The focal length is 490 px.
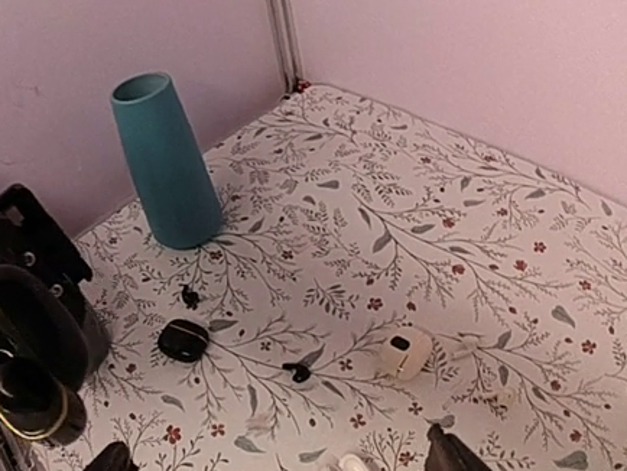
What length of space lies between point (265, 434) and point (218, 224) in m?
0.290

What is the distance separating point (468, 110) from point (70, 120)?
582mm

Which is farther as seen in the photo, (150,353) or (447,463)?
(150,353)

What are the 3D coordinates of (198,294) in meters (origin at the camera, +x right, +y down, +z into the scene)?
(-0.134, 0.069, 0.564)

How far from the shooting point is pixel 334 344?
1.630 feet

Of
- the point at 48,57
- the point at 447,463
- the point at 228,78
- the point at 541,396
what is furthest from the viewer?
the point at 228,78

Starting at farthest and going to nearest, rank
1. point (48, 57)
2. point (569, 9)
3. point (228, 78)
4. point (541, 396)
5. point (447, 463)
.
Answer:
1. point (228, 78)
2. point (48, 57)
3. point (569, 9)
4. point (541, 396)
5. point (447, 463)

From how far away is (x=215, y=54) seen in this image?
0.775 m

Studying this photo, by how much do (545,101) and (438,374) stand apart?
0.376 m

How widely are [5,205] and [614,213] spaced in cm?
65.0

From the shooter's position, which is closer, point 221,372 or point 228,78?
point 221,372

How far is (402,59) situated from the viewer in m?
0.713

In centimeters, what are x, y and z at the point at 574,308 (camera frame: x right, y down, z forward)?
(28.2, 8.0, 48.0)

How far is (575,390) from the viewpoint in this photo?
41.7cm

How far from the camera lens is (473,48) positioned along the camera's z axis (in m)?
0.613

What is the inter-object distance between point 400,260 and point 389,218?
70 mm

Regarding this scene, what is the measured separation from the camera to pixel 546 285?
0.507 m

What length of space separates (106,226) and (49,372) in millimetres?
594

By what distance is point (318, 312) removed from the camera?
0.527 meters

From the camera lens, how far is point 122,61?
65.7 centimetres

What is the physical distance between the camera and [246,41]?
2.660 feet

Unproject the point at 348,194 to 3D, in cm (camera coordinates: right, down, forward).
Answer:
(4.7, -5.4, 65.3)
